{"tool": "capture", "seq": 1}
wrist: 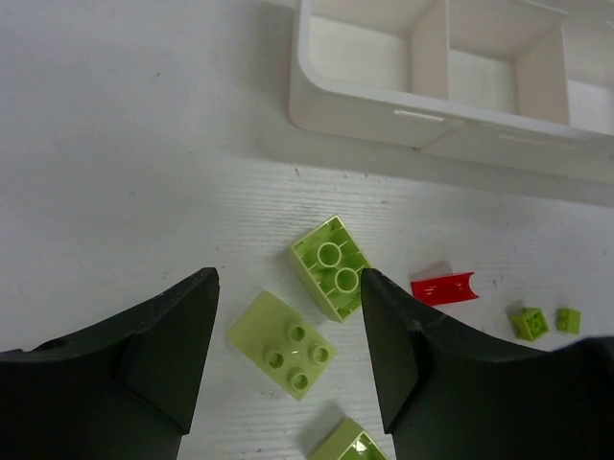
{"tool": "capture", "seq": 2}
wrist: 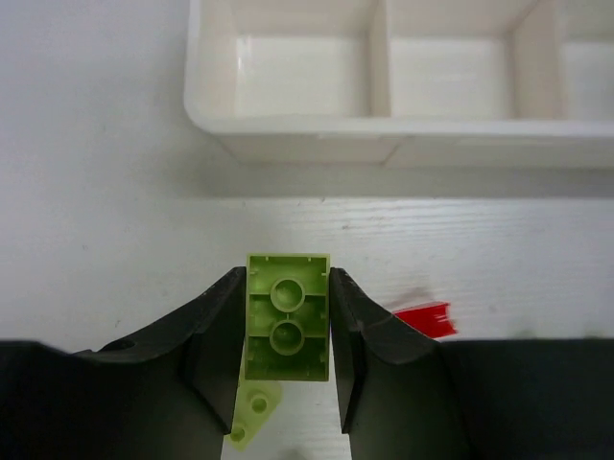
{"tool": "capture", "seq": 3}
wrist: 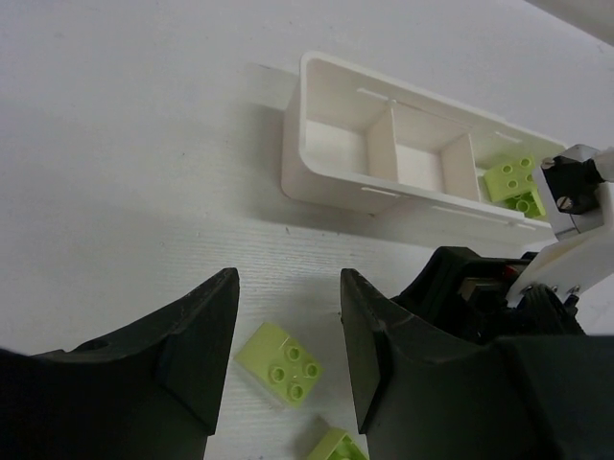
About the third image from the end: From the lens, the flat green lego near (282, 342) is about 183 mm away.
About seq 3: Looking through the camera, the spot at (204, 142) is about 278 mm away.
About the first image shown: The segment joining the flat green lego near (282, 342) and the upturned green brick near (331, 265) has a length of 45 mm.
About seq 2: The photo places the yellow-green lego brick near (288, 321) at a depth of 134 mm.
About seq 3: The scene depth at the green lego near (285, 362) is 232 mm.
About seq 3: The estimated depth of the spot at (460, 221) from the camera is 317 mm.
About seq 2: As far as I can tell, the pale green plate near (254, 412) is 176 mm from the camera.
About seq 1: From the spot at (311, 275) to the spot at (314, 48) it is 141 mm.
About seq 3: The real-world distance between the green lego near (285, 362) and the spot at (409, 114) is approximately 225 mm.
